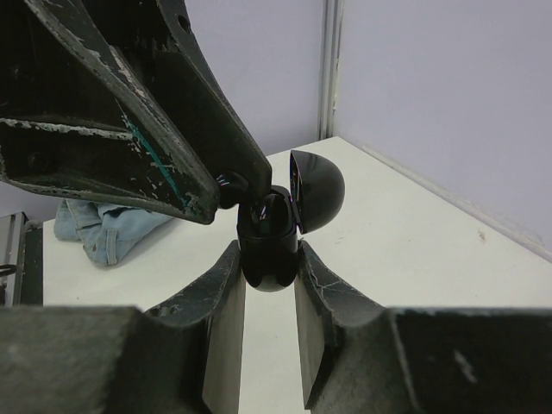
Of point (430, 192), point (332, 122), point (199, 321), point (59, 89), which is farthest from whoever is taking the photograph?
point (332, 122)

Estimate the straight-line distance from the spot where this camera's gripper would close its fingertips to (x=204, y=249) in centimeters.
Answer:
43.5

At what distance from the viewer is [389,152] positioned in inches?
29.97

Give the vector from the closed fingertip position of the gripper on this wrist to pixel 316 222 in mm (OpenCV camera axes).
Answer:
(15, -12, -43)

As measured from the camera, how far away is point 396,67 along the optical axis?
0.670 meters

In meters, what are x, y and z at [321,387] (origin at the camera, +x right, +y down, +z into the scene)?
(0.010, 0.039, 0.073)

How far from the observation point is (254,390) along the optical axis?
378 mm

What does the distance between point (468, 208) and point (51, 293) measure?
716 millimetres

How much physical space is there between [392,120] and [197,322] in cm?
74.0

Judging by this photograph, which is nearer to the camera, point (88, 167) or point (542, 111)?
point (88, 167)

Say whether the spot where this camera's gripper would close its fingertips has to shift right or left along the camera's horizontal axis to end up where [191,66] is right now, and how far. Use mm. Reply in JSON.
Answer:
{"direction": "left", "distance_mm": 31}

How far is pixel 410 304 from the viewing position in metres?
0.464

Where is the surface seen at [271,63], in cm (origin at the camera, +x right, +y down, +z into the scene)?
(-1.0, -32.6, 75.6)

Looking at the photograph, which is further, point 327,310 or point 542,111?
point 542,111

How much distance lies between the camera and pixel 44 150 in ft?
0.395

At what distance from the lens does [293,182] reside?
12.1 centimetres

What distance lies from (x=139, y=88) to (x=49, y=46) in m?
0.031

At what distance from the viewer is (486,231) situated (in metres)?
0.579

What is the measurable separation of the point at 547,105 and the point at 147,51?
549mm

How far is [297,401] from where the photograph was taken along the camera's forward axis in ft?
1.207

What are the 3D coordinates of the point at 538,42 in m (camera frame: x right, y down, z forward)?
(0.355, -0.223, 0.451)

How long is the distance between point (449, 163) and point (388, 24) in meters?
0.295

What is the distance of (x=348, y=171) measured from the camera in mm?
755

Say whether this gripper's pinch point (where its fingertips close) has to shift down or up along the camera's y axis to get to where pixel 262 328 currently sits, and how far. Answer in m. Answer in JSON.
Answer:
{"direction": "down", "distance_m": 0.141}

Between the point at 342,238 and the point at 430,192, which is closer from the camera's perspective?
the point at 342,238

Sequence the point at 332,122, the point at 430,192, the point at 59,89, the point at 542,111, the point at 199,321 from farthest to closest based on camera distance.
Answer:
the point at 332,122 → the point at 430,192 → the point at 542,111 → the point at 59,89 → the point at 199,321

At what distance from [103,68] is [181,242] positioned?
1.656 ft
